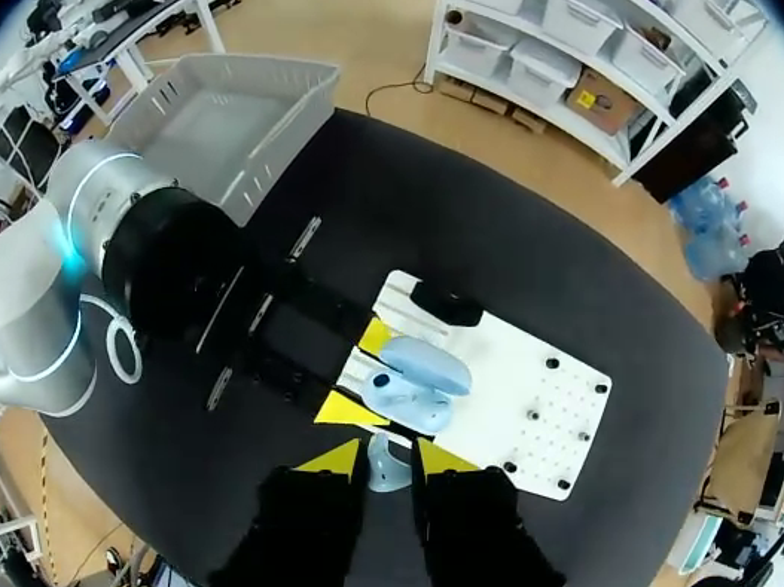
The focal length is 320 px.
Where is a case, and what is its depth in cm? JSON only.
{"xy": [418, 373], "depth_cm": 15.0}
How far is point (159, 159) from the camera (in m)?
0.334
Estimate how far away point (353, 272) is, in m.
0.324
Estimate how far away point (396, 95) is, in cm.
126.3
